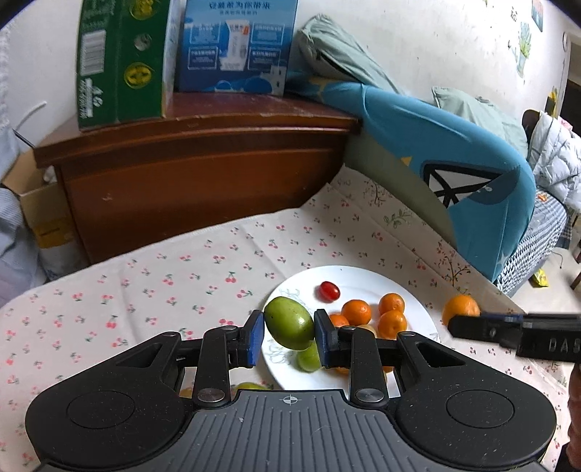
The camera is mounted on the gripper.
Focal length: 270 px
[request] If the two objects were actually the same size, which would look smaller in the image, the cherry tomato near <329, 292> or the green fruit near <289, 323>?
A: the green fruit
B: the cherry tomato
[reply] B
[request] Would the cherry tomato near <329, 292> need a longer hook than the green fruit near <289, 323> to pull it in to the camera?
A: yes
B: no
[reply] A
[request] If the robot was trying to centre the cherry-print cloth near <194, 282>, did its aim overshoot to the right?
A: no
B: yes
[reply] B
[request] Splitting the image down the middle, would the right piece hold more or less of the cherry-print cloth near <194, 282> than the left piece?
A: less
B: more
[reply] A
